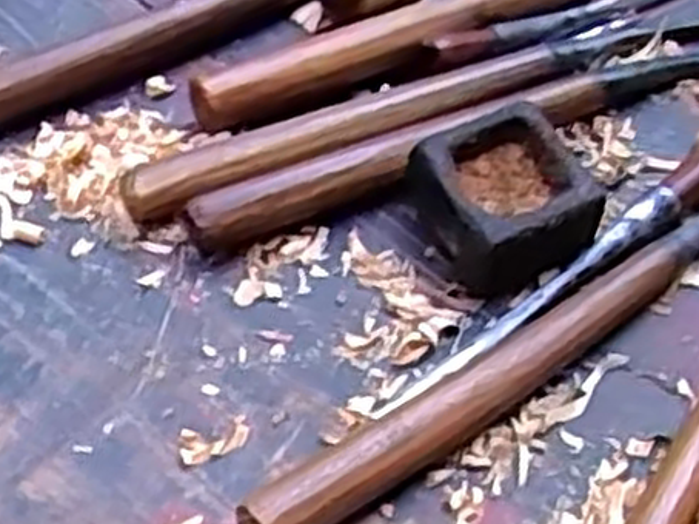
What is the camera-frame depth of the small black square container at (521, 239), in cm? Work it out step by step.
Opposite edges: (427, 238), (573, 156)
Real size across the line of sight ≈ 5.3 cm
Apparent size = √((573 - 427)² + (238 - 156)²) = 167 px
Focal length ≈ 1180 px
Distance from the camera = focal length · real size / apparent size = 1180 · 5.3 / 167 = 37.4 cm
